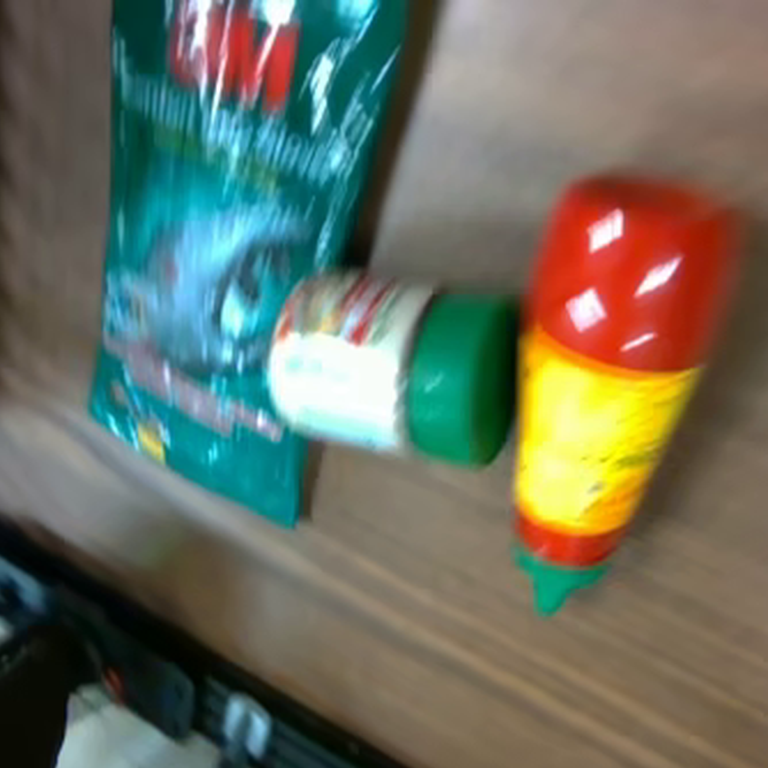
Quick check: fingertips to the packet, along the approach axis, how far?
24.8 cm
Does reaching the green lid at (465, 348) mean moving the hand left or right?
right
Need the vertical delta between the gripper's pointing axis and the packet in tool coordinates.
up 6.5 cm
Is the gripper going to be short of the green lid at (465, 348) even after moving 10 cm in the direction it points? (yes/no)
yes
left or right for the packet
left
